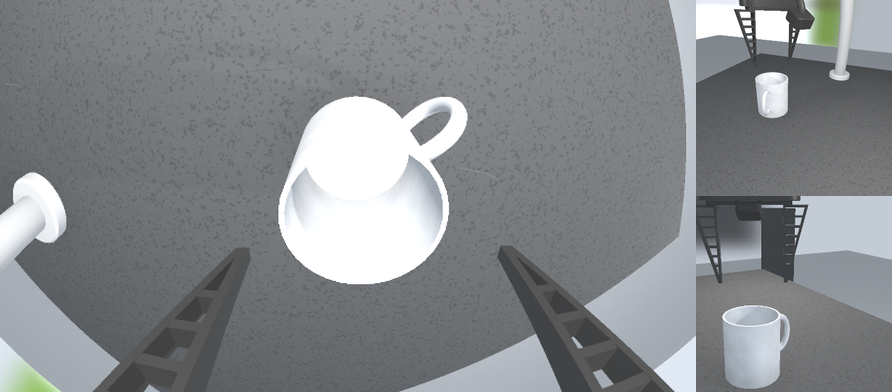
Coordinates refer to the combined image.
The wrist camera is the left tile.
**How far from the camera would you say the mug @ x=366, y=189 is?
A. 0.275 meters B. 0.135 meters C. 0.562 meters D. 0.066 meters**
A

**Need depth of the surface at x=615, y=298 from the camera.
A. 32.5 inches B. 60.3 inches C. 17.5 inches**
B

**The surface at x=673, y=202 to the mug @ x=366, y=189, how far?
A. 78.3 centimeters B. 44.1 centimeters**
B

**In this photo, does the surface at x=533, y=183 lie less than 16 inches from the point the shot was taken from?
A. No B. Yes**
B

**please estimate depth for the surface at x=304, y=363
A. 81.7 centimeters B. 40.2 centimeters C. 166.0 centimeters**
B

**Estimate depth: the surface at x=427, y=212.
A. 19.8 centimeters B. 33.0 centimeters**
A

